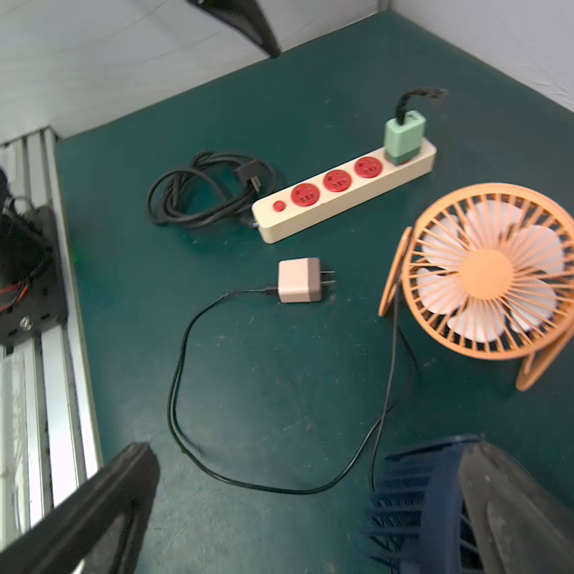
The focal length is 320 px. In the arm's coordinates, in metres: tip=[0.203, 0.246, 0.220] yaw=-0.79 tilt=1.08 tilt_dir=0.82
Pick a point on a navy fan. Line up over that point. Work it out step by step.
Navy fan: pixel (414, 498)
Where the gripper would land: (316, 504)
Gap right in the image ≈ 0.057 m
Gap up in the image ≈ 0.000 m
Image right, in the arm's axes = (cos(yaw), sin(yaw)) = (cos(-0.79), sin(-0.79)) = (0.704, -0.710)
Image up, in the arm's axes = (-sin(yaw), cos(yaw)) = (0.710, 0.704)
Move = gap right × image right + gap up × image up = 0.057 × (0.704, -0.710) + 0.000 × (0.710, 0.704) = (0.040, -0.040) m
Goal = tip + move = (0.203, 0.246) + (0.040, -0.040) = (0.243, 0.206) m
Length of the move = √(0.040² + (-0.040)²) = 0.057 m
Already lined up (within 0.02 m)? 0.057 ≥ 0.02, so no
